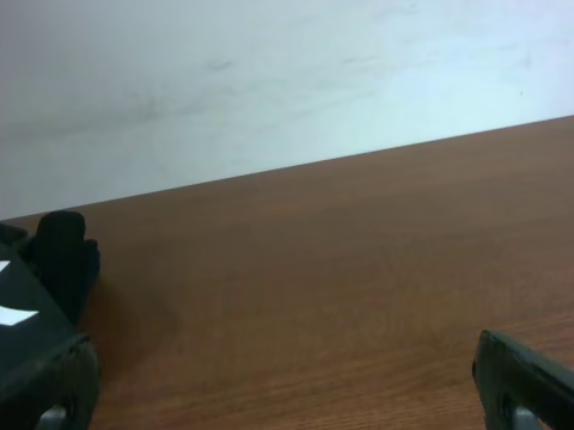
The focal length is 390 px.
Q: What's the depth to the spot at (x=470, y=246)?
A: Looks like 39 centimeters.
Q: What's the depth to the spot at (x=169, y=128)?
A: Looks like 58 centimeters.
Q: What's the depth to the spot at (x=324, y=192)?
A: Looks like 53 centimeters.
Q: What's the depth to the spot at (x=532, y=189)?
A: Looks like 46 centimeters.
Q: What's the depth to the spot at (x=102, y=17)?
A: Looks like 51 centimeters.
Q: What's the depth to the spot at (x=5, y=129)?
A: Looks like 57 centimeters.
